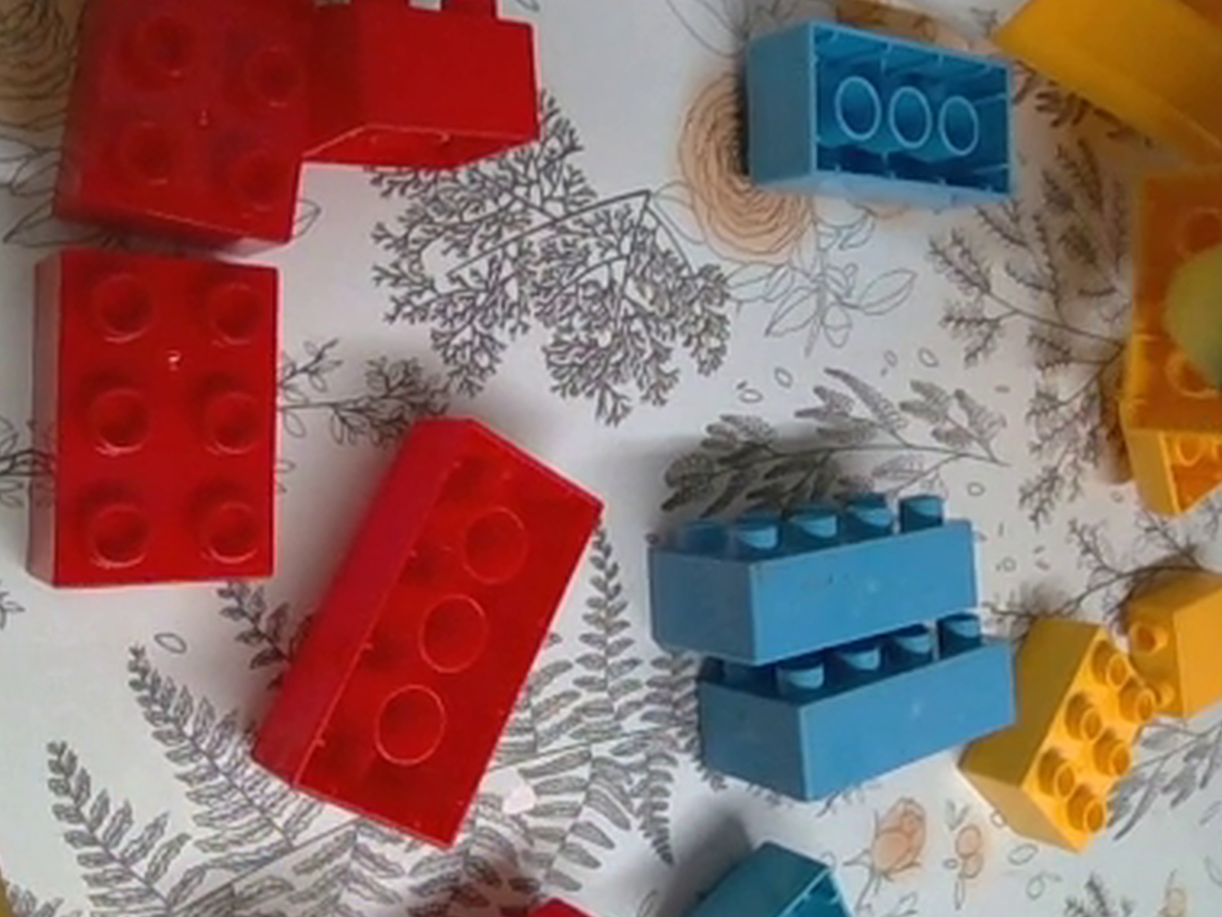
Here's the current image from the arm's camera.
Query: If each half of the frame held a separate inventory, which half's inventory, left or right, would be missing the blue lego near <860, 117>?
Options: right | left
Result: left
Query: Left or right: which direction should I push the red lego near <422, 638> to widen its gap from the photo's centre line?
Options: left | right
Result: left
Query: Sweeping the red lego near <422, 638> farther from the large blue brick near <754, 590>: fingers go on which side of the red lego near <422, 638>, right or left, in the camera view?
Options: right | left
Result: right
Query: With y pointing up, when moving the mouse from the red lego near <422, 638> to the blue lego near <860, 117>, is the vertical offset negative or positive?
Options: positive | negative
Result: positive
